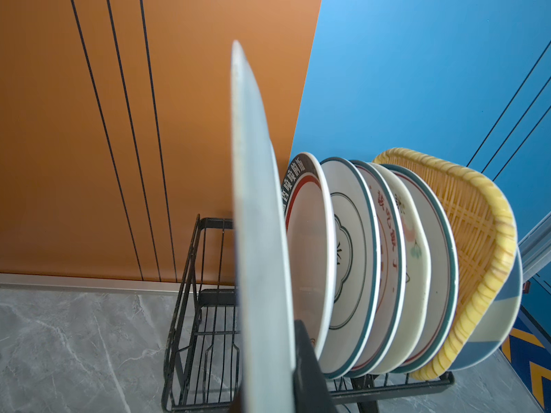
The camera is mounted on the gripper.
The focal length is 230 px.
Which has the larger depth value, point (547, 216) or the racked plates at pixel (354, 257)?
A) the racked plates at pixel (354, 257)
B) point (547, 216)
B) point (547, 216)
Point (479, 338) is how far from the camera?
A) 193 millimetres
B) 355 millimetres
A) 193 millimetres
Which one's further back, point (443, 93) or point (376, 361)?
A) point (443, 93)
B) point (376, 361)
A) point (443, 93)
Point (52, 186) — depth?
A) 272 millimetres
B) 398 millimetres
B) 398 millimetres
How far does point (435, 93) sit from the racked plates at pixel (354, 257)?
A) 413 millimetres
B) 291 millimetres
B) 291 millimetres
